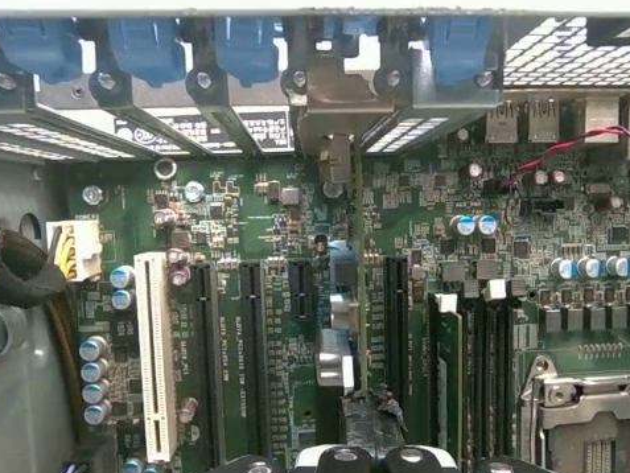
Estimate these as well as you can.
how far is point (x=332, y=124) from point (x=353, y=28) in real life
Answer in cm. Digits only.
3.2

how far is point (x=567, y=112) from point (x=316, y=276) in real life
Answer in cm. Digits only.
12.5

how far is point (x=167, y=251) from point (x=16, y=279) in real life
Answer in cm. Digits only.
6.2

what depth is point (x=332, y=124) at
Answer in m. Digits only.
0.134

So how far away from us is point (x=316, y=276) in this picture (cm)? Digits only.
22.4

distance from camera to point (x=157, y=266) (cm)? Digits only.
21.3

